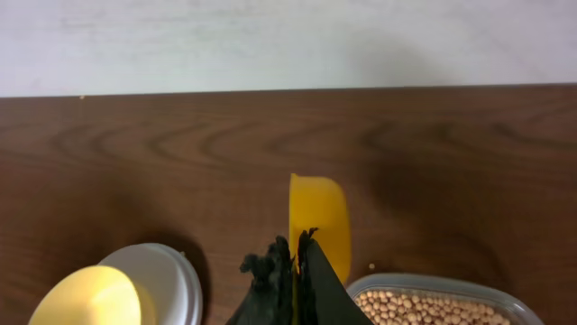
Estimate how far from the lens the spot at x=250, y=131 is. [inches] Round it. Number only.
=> 18
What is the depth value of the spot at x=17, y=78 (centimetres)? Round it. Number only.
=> 53
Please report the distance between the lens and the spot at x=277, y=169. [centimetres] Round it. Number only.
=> 41
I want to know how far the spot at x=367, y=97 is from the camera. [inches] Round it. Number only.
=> 17
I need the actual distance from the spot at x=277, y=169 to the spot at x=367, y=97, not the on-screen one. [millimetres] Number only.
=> 176
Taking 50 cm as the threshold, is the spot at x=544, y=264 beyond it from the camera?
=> no
